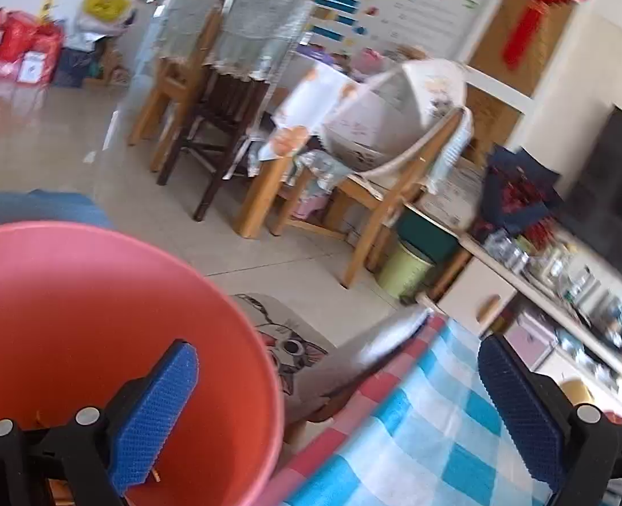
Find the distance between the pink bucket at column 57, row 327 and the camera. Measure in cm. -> 20.5 centimeters, roughly.
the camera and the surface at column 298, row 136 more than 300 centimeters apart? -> No
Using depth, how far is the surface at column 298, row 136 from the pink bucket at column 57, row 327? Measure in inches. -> It's about 47.4 inches.
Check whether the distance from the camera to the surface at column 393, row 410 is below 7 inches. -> No
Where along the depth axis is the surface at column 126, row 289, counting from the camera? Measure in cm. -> It's roughly 22.8 centimeters from the lens.
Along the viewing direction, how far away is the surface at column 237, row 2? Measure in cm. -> Somewhere near 110.4 centimeters.
